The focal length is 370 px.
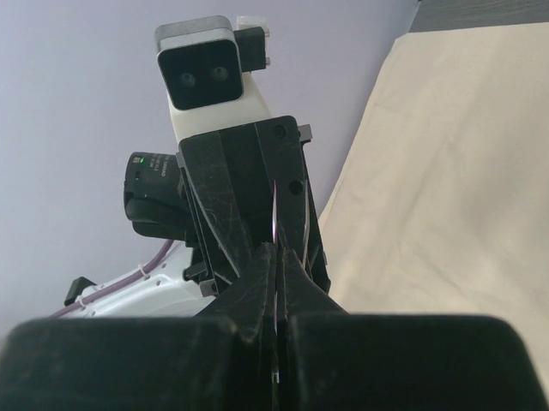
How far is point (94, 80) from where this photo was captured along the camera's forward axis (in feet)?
2.218

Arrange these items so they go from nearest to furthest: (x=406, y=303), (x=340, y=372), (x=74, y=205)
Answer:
(x=340, y=372), (x=406, y=303), (x=74, y=205)

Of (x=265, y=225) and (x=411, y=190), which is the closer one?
(x=265, y=225)

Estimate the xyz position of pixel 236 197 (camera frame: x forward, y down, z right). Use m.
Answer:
(0.191, -0.004, -0.019)

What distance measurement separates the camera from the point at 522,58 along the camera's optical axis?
41.0 cm

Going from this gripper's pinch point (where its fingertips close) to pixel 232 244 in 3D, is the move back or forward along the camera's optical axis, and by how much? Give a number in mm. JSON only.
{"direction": "forward", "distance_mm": 28}

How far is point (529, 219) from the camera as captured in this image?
353 mm

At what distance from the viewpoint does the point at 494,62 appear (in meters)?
0.450

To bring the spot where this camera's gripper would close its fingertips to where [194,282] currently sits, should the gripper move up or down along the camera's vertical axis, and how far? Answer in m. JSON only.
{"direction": "down", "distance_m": 0.054}

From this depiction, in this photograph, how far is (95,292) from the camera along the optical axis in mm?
412

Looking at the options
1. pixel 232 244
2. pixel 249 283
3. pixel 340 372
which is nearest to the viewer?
pixel 340 372

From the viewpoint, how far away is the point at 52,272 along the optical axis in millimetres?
807

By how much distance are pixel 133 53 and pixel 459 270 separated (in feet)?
2.075

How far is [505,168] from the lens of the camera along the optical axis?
39.4cm

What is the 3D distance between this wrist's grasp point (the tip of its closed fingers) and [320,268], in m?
0.072

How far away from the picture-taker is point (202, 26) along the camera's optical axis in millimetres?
193

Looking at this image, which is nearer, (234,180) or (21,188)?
(234,180)

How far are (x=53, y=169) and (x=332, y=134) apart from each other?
0.563m

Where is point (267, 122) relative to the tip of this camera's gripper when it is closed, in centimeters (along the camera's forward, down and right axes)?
(5.0, -6.5, -0.5)

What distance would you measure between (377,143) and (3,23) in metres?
0.664

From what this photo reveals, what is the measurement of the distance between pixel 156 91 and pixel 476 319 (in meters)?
0.744

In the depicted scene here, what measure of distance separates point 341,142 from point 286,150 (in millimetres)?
637

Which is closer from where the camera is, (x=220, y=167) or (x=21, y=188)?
(x=220, y=167)

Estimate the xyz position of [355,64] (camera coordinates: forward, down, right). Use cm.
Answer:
(74.8, -28.5, 16.5)

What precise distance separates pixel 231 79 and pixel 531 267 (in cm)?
32.5

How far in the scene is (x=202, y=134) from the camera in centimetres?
19.7

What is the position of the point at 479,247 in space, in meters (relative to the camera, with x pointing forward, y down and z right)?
(0.402, 0.046, 0.227)
